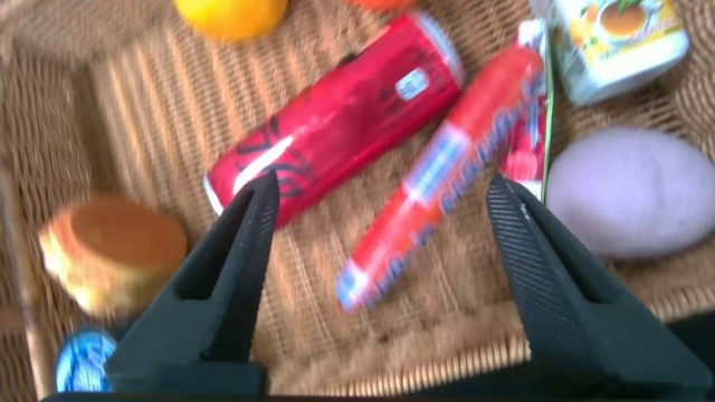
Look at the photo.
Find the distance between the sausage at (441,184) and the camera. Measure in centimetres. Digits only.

18.6

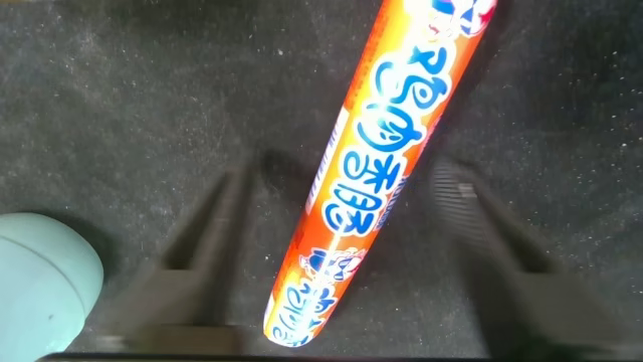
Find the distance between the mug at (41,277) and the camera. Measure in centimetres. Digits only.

14.1

